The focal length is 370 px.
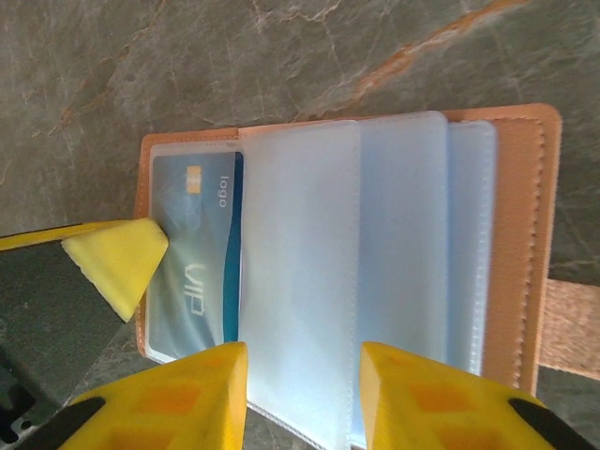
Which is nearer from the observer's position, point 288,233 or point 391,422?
point 391,422

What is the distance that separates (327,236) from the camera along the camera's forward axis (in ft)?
0.352

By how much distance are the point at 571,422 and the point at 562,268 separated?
0.037m

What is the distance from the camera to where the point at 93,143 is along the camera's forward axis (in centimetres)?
20.1

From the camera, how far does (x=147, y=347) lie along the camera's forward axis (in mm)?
166

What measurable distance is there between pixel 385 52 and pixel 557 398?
10.3cm

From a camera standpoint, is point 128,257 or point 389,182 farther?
point 128,257

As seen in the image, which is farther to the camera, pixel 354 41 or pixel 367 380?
pixel 354 41

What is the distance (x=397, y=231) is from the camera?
9.7cm

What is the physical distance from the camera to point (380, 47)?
4.29 inches

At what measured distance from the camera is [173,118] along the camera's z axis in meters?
0.163

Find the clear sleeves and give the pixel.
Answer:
[301, 262]

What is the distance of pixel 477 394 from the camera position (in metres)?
0.066

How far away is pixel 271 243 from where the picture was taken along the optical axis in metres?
0.120

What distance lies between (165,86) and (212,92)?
0.031 meters

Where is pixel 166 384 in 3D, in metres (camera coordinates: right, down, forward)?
(-0.027, 0.032, 0.071)

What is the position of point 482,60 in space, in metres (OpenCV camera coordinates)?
(0.046, -0.042, 0.094)

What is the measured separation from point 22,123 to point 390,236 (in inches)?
10.80
